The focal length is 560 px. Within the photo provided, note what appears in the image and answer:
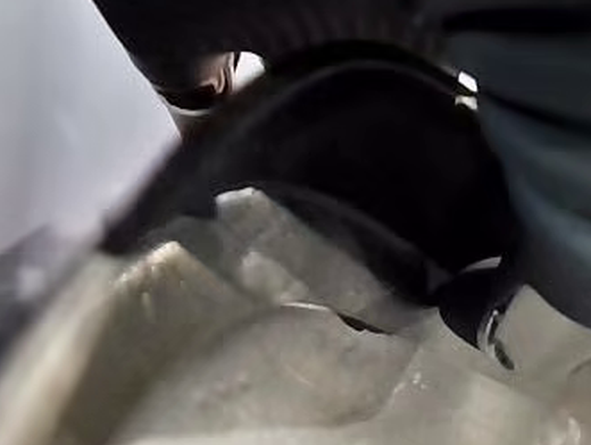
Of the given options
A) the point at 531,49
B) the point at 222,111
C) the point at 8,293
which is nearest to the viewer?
the point at 531,49

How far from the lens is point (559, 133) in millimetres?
63

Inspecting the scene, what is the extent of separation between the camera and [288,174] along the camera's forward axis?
12.8cm

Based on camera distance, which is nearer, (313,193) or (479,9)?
(479,9)

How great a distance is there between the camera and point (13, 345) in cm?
11.4

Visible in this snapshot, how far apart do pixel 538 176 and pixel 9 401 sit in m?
0.097

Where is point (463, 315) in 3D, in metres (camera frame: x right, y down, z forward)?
(0.035, 0.019, 0.112)

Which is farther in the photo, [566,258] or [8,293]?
[8,293]

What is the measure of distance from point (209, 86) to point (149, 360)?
5.8 cm

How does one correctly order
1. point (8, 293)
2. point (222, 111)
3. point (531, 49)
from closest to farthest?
point (531, 49) < point (222, 111) < point (8, 293)

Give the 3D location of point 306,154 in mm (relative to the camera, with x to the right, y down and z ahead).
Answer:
(2, -14, 123)

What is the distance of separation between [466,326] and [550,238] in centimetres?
4.1

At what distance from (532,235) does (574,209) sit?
0.011m

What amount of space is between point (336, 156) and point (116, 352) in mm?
62

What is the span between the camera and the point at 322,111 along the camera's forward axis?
114 millimetres

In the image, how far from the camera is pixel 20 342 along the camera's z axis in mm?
113

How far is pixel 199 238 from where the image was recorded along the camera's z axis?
0.133m

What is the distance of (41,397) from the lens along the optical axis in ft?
0.349

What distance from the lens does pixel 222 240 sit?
13.4cm

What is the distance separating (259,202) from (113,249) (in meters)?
0.033

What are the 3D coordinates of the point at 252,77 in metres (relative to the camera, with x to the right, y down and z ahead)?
(-0.008, -0.026, 0.113)

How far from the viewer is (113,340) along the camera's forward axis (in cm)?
11.8
